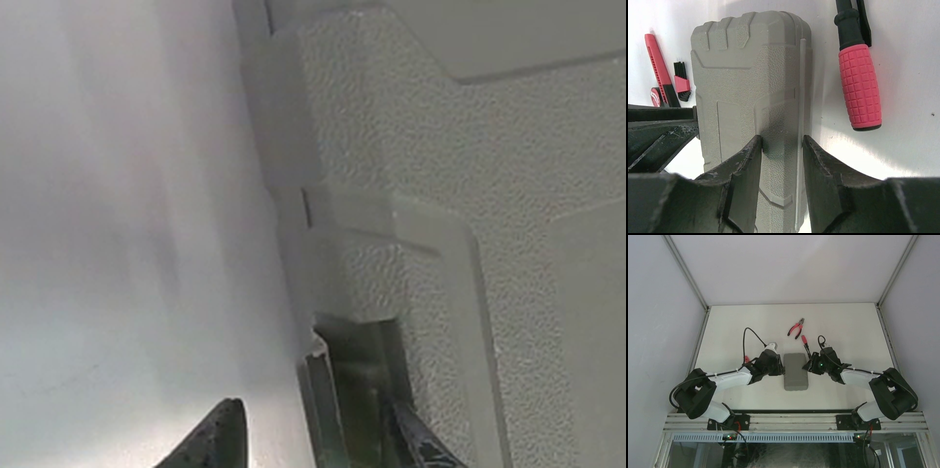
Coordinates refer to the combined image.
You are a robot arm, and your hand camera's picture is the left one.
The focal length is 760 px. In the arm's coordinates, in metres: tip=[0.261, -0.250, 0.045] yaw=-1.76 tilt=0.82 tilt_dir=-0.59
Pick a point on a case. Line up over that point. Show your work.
Case: pixel (531, 211)
Spot straight below the gripper: (288, 407)
Error right in the picture ~ 0.048 m
Error up in the picture ~ 0.041 m
Picture right, in the arm's axes = (cos(yaw), sin(yaw)) = (cos(-1.76), sin(-1.76)) = (-0.188, -0.982)
Picture up, in the arm's axes = (-sin(yaw), cos(yaw)) = (0.982, -0.188)
Move = error right * picture right + error up * picture up = 0.048 * (-0.188, -0.982) + 0.041 * (0.982, -0.188) = (0.031, -0.055) m
Target = tip + move = (0.261, -0.250) + (0.031, -0.055) = (0.292, -0.305) m
Distance to move = sqrt(0.031**2 + (-0.055)**2) = 0.063 m
Lined up to begin with (within 0.02 m)? 0.063 >= 0.02, so no
